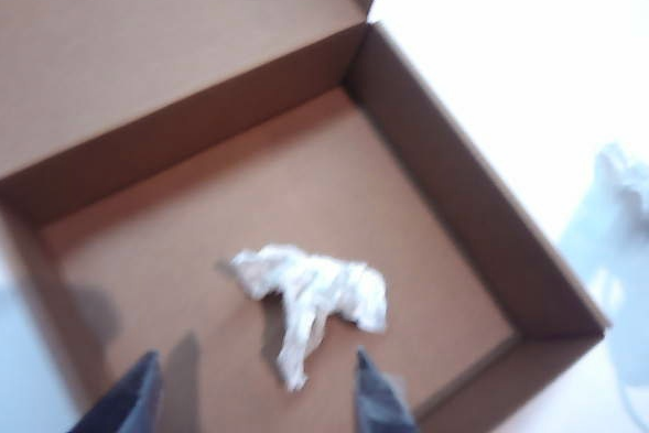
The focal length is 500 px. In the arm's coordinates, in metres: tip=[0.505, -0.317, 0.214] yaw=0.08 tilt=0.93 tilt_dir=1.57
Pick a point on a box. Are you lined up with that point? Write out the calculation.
Box: pixel (177, 91)
Spot straight below the gripper: (243, 384)
Error right in the picture ≈ -0.040 m
Error up in the picture ≈ 0.119 m
Picture right, in the arm's axes = (cos(yaw), sin(yaw)) = (cos(0.08), sin(0.08)) = (0.997, 0.080)
Picture up, in the arm's axes = (-sin(yaw), cos(yaw)) = (-0.080, 0.997)
Move = error right × picture right + error up × picture up = -0.040 × (0.997, 0.080) + 0.119 × (-0.080, 0.997) = (-0.049, 0.115) m
Goal = tip + move = (0.505, -0.317) + (-0.049, 0.115) = (0.456, -0.202) m
Length of the move = √((-0.049)² + 0.115²) = 0.125 m
Lined up (within 0.02 m)? 0.125 ≥ 0.02, so no
